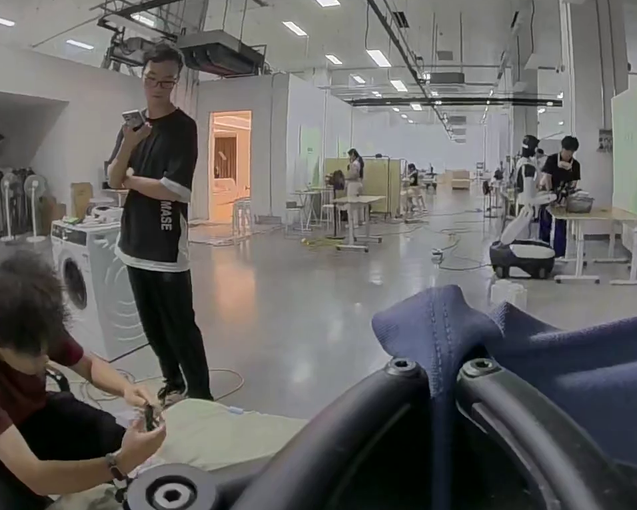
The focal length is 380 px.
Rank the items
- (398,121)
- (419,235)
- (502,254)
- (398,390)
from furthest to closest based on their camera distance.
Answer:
(398,121) → (419,235) → (502,254) → (398,390)

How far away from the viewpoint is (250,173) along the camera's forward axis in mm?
7339

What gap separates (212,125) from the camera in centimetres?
742.6

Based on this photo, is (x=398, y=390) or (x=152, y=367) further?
(x=152, y=367)

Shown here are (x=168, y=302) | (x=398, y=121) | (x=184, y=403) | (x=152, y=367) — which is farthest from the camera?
(x=398, y=121)

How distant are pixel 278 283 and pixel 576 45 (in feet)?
18.322

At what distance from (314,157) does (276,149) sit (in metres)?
0.822

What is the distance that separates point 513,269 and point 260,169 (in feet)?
16.955

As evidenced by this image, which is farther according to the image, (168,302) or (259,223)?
(259,223)

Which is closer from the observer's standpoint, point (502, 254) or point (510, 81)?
point (502, 254)

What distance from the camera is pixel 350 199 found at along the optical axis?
19.628 feet

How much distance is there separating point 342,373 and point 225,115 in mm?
6425

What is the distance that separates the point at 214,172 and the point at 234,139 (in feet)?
2.537

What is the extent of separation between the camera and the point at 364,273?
14.494 ft

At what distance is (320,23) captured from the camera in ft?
22.552

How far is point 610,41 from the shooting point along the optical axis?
3.985m

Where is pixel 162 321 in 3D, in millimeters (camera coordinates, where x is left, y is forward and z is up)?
(723, 1689, -316)

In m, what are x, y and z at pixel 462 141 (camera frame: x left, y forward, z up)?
(-2.748, 6.752, 2.189)

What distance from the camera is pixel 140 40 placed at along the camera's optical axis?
6167 millimetres

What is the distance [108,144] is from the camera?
6475 mm

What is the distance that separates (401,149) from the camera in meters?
7.082

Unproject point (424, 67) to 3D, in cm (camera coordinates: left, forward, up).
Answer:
(-212.4, 716.6, 398.2)

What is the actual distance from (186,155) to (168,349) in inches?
34.89
